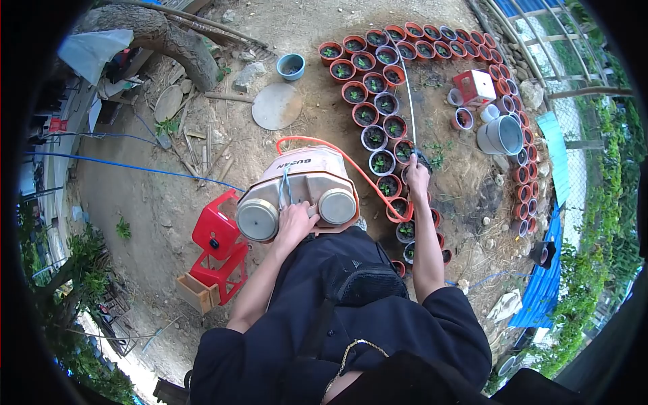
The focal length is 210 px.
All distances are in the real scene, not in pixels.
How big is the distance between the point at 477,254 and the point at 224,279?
80.78 inches

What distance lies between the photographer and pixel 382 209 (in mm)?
1465

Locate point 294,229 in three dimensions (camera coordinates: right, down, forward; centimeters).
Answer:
(-9.9, 5.3, 49.8)

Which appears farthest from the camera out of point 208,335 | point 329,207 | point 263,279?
point 329,207

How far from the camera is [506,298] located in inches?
67.58

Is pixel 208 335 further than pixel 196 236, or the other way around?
pixel 196 236

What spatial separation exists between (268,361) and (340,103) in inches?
57.40

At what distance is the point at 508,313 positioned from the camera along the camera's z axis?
71.34 inches

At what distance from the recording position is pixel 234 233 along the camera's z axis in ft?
3.365

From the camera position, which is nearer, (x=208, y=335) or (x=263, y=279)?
(x=208, y=335)

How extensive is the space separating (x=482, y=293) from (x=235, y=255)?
7.707 feet

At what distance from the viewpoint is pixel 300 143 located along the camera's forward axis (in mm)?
1380

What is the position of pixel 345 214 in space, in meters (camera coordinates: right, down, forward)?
(0.029, 0.019, 0.594)

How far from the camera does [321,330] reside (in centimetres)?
24.2

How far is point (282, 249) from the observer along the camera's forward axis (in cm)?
46.8

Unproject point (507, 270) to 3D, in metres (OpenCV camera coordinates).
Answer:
(1.889, 0.691, 1.626)

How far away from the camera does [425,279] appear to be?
460 mm

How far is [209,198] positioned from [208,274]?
593 millimetres

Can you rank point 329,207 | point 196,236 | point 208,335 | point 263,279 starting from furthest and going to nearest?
point 196,236 → point 329,207 → point 263,279 → point 208,335

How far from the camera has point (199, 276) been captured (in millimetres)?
1009

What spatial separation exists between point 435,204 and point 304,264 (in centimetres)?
133.4

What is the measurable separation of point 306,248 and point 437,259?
1.139 ft
